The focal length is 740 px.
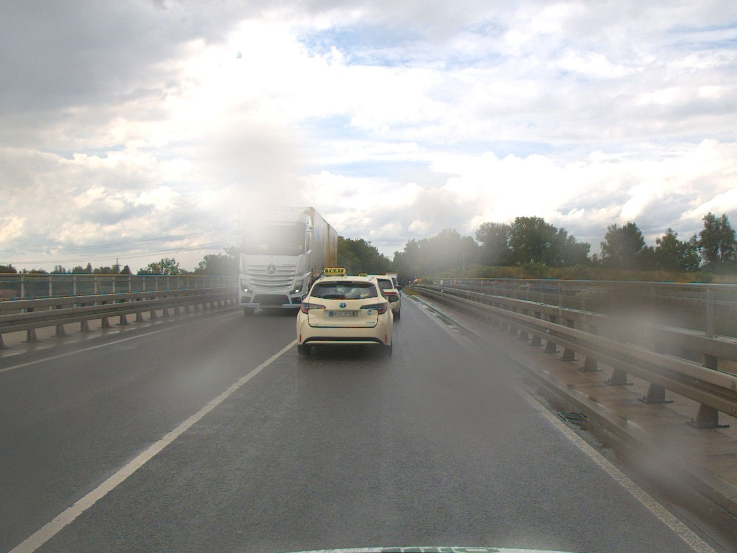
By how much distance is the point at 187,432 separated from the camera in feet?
23.5

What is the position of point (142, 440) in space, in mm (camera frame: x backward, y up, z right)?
(-6660, -1375, -1991)

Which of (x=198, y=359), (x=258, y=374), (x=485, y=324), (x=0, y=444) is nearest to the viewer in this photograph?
(x=0, y=444)

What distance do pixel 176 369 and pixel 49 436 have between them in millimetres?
4440

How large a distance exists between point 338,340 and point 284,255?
620 inches

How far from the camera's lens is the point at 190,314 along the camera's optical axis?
26253 millimetres

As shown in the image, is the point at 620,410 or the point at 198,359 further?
the point at 198,359

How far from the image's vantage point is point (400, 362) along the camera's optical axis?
1260cm

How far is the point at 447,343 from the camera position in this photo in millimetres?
16234

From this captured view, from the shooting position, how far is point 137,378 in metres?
10.6

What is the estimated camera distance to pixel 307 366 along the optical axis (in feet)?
41.2

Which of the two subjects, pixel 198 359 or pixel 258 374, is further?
pixel 198 359

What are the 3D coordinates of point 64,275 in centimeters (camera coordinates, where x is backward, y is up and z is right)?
(-2435, 4, -975)

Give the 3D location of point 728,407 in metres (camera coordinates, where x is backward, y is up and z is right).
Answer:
(-5.96, -1.02, 2.94)

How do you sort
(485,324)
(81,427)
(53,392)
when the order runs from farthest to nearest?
(485,324)
(53,392)
(81,427)

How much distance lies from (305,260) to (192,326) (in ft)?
25.6

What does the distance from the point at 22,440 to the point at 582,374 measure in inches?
279

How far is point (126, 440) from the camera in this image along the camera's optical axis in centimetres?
688

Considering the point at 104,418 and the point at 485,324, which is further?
the point at 485,324

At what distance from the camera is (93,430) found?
7.25m

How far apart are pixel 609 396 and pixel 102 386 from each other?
6.49m

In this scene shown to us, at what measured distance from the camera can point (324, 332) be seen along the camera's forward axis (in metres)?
12.8

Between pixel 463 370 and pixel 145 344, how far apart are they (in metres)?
7.32
